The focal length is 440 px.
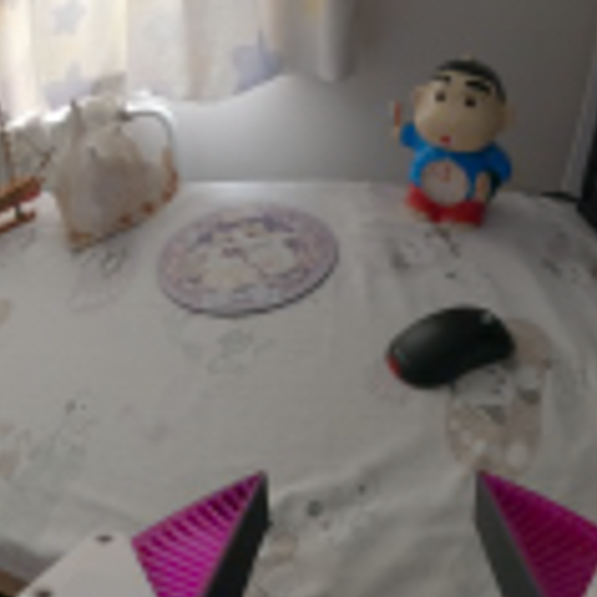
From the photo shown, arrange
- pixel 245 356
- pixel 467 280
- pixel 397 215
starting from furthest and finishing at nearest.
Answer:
pixel 397 215 → pixel 467 280 → pixel 245 356

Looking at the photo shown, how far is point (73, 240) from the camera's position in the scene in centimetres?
56.7

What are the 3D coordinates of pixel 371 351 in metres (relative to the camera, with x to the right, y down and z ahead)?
(0.069, 0.050, 0.413)

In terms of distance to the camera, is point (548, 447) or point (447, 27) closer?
point (548, 447)

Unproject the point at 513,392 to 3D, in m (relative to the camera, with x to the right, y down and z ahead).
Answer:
(0.194, 0.086, 0.364)

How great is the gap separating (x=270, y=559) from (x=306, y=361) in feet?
0.61

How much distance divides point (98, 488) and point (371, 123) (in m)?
0.80

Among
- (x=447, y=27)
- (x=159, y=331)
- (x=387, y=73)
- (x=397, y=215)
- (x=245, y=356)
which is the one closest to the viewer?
(x=245, y=356)

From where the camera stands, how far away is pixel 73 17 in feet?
2.22

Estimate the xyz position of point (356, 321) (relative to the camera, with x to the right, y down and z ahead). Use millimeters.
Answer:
(58, 23, 446)

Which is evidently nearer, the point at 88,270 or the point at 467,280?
the point at 467,280

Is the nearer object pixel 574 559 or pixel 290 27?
pixel 574 559

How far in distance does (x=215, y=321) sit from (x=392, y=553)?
0.28 metres

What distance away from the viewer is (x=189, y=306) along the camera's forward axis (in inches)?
18.63

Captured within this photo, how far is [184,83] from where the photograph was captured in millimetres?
726

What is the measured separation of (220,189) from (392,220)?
0.900 feet

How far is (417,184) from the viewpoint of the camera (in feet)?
1.84

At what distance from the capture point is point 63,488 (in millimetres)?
312

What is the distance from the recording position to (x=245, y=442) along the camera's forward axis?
1.140ft

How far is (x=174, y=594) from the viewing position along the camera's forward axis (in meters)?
0.08

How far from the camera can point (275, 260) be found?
526mm

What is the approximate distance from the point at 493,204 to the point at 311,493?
1.665ft

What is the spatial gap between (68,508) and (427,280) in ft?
1.43
